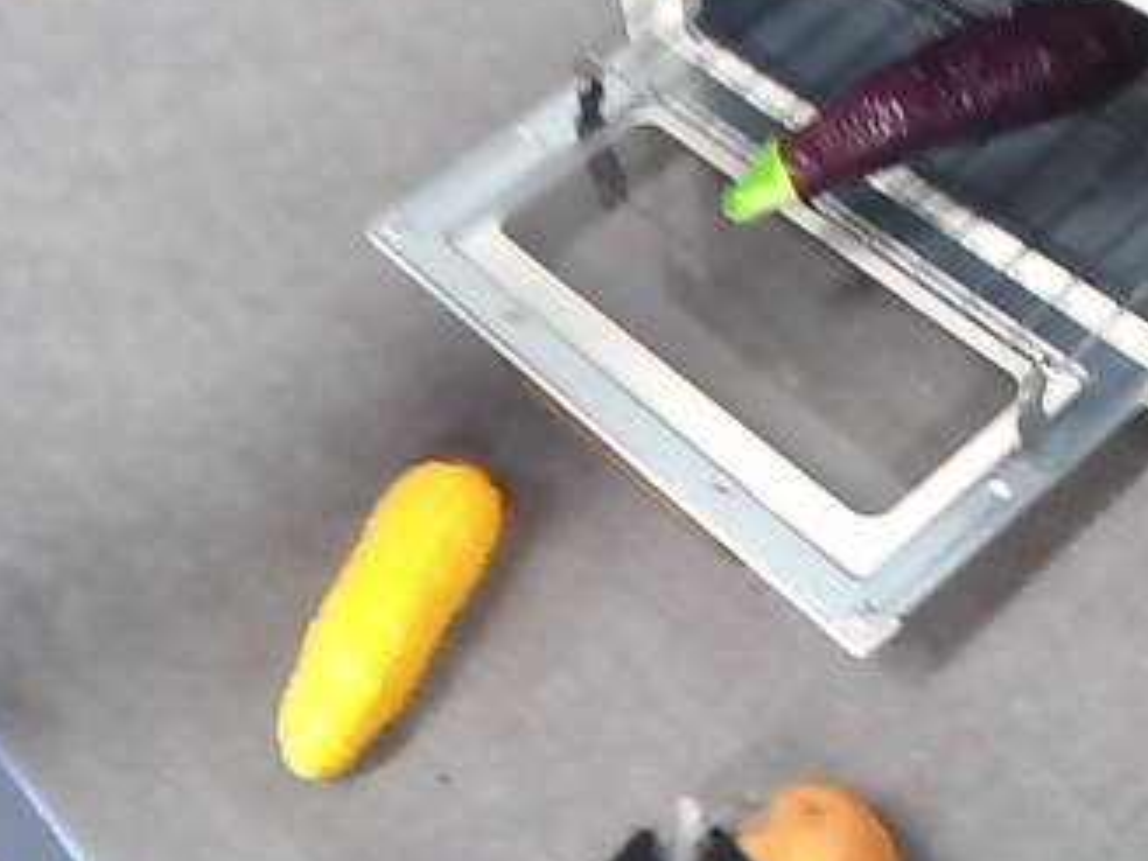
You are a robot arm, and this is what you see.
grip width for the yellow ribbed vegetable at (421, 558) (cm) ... 4.5
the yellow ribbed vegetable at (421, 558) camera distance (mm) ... 591
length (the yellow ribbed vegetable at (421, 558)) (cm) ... 13.3
